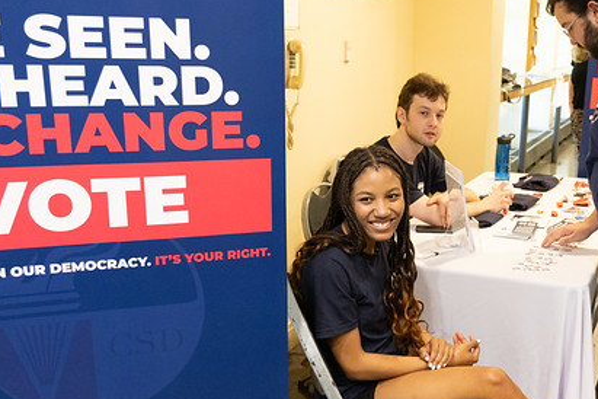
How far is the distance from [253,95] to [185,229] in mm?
255

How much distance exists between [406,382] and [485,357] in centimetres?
45

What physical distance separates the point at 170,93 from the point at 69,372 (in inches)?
19.6

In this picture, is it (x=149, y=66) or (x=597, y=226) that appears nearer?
(x=149, y=66)

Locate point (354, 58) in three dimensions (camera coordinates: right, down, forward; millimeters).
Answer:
(310, -770, 4072)

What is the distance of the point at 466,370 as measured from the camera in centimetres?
171

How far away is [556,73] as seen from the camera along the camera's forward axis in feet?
34.1

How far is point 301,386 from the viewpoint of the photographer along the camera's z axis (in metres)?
2.96

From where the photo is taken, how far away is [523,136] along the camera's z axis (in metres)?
7.60

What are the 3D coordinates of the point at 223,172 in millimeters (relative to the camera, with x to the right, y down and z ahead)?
(-126, -45, 1283)

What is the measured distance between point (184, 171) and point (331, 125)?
2.69 meters

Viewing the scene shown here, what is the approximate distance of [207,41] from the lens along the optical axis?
123 cm

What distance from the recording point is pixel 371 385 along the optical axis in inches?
70.3

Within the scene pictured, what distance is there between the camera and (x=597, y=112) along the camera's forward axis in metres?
2.10

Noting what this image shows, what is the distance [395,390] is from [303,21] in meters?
2.23

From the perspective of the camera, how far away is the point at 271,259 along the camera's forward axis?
1.33 m

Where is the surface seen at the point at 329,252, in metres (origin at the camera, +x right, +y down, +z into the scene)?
(0.08, 0.13, 1.77)

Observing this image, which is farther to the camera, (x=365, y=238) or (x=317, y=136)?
(x=317, y=136)

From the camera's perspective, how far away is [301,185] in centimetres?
368

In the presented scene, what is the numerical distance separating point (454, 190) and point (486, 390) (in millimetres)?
735

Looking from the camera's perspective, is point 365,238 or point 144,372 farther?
point 365,238

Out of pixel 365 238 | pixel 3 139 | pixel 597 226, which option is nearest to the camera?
pixel 3 139

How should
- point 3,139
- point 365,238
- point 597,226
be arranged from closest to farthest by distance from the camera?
point 3,139 < point 365,238 < point 597,226
